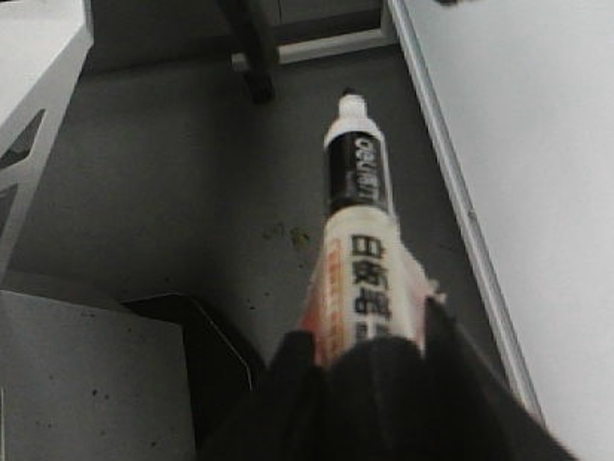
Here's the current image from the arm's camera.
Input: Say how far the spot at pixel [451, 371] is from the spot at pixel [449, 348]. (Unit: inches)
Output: 0.2 in
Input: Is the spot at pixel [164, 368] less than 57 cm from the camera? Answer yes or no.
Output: no
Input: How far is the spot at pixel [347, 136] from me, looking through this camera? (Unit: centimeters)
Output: 16.5 cm
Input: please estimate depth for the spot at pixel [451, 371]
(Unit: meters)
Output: 0.095 m
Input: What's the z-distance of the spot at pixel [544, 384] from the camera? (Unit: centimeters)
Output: 45.6 cm
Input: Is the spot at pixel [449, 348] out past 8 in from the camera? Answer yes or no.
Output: no
